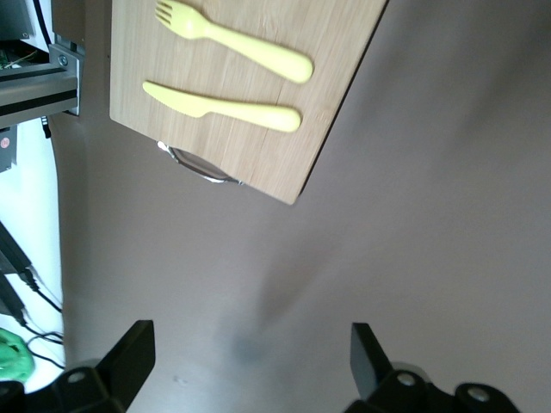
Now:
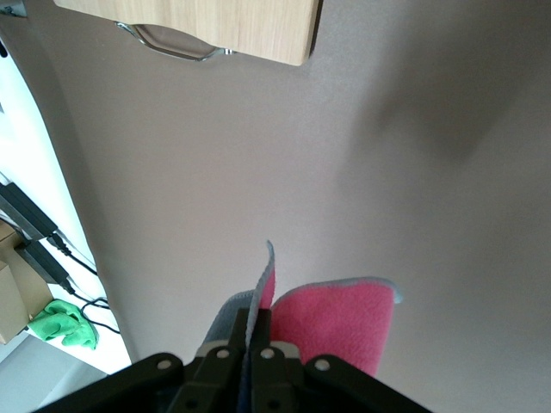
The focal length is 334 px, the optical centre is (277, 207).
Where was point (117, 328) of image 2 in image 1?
[63, 363]
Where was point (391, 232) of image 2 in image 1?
[337, 318]
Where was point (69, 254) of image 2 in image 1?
[37, 290]
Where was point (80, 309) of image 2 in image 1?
[25, 341]
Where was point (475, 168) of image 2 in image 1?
[398, 287]
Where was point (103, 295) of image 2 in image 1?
[59, 330]
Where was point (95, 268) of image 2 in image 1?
[60, 306]
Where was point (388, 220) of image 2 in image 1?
[336, 310]
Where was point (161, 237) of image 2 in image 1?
[141, 291]
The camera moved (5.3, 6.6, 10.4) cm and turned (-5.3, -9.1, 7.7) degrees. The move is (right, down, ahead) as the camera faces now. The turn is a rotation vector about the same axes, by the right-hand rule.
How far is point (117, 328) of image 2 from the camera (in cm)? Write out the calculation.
Same point in image 1: (63, 363)
Lens distortion: small
Corrected for the turn = (63, 363) rotated by (5.3, 9.1, -7.7) degrees = (155, 337)
Parallax in x = 155 - 117 = 38 px
Pixels from centre = 155 - 277 = -122 px
Depth = (focal length * move right - pixels from centre * move ahead) / parallax = (334 * 5.3 - (-122) * 10.4) / 38 = (1770.2 - (-1268.8)) / 38 = 3039 / 38 = 80.0 cm
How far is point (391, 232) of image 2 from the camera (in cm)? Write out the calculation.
Same point in image 1: (337, 318)
Lens distortion: small
Corrected for the turn = (337, 318) rotated by (5.3, 9.1, -7.7) degrees = (404, 276)
Parallax in y = 276 - 232 = 44 px
Pixels from centre = 276 - 207 = 69 px
Depth = (focal length * move down - pixels from centre * move ahead) / parallax = (334 * 6.6 - 69 * 10.4) / 44 = (2204.4 - 717.6) / 44 = 1486.8 / 44 = 33.8 cm
